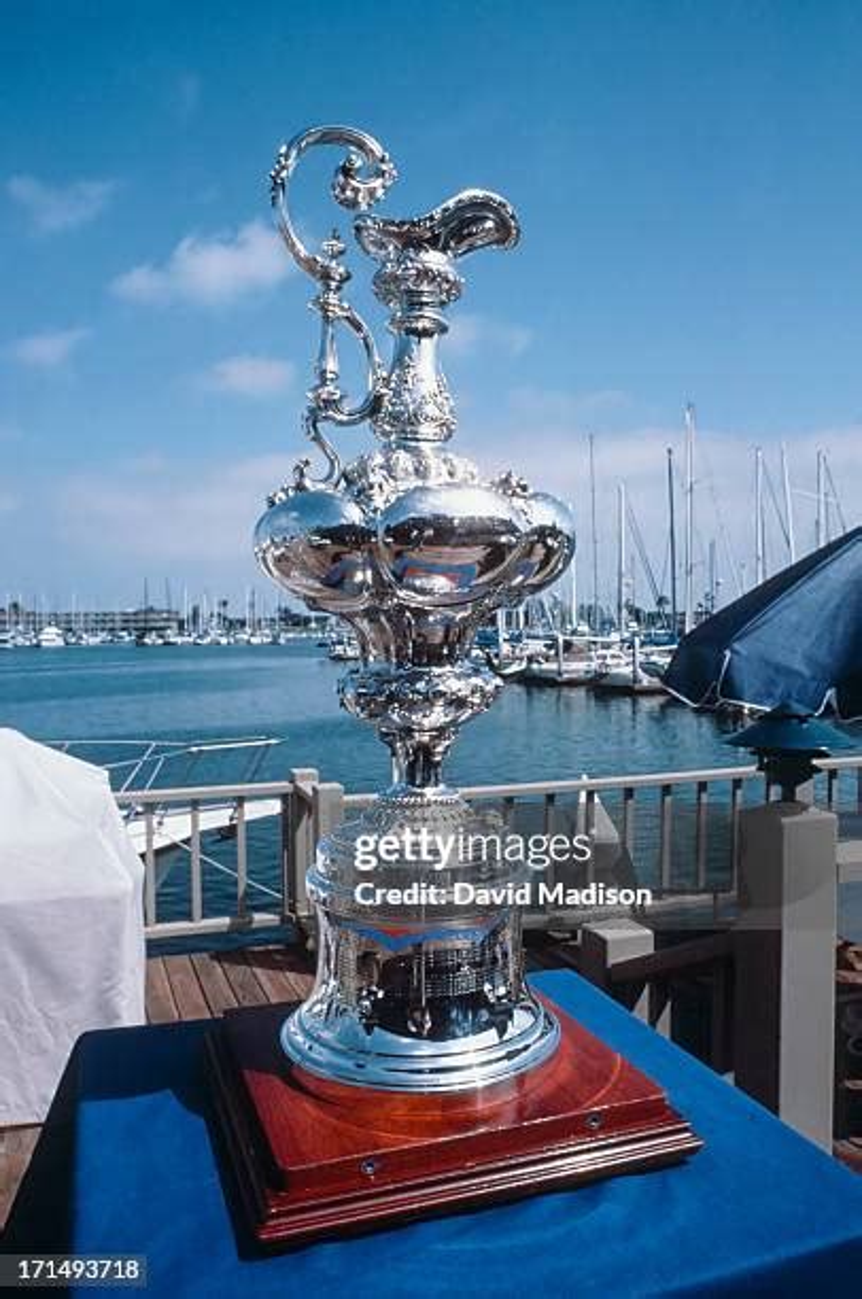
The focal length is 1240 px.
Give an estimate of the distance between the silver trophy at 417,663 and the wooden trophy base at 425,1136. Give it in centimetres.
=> Approximately 46.1 cm
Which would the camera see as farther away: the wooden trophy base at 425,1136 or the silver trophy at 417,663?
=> The silver trophy
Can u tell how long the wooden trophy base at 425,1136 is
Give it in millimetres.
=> Approximately 416 mm
